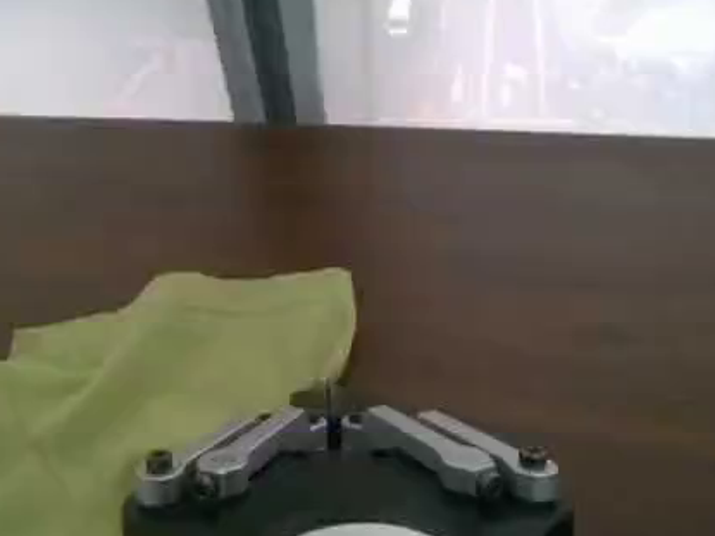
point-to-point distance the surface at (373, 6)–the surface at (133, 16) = 22 cm
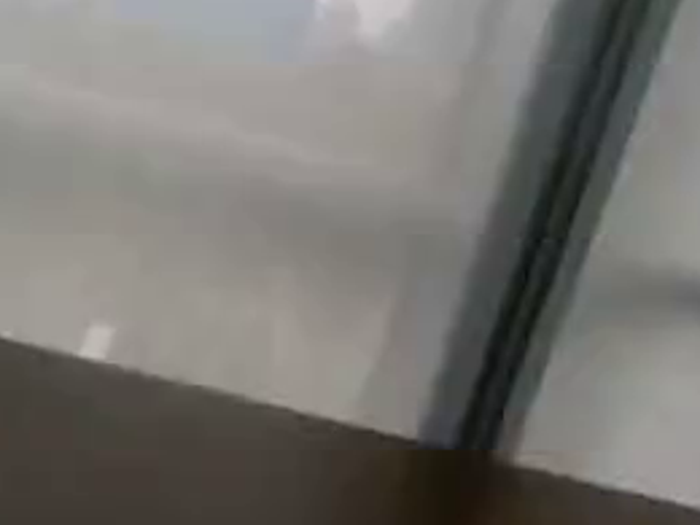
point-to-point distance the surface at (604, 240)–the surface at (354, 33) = 28 cm
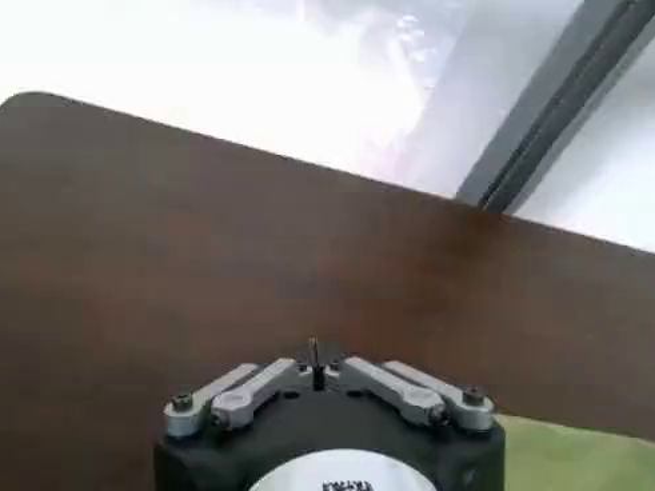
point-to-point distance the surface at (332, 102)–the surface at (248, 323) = 31 cm
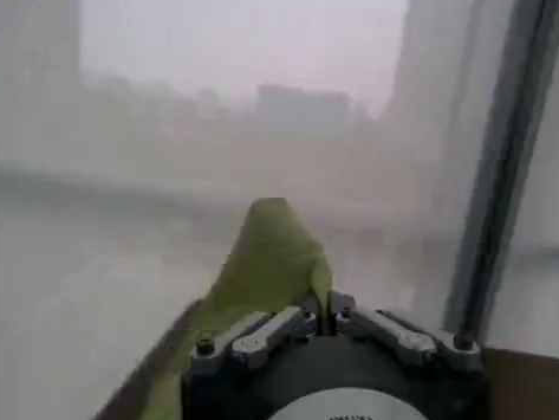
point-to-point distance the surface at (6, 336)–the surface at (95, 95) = 62 cm
